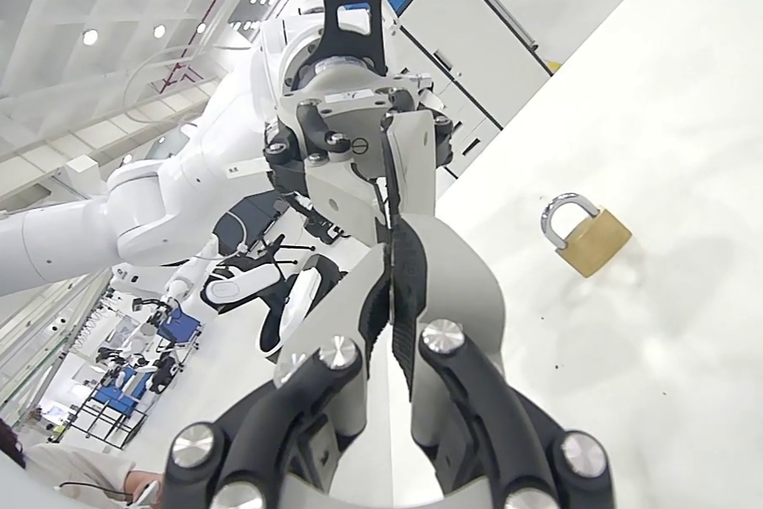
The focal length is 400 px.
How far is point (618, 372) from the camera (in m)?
0.22
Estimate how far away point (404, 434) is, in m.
0.35
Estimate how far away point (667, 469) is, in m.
0.17
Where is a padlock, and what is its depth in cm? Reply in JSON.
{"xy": [601, 235], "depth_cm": 27.0}
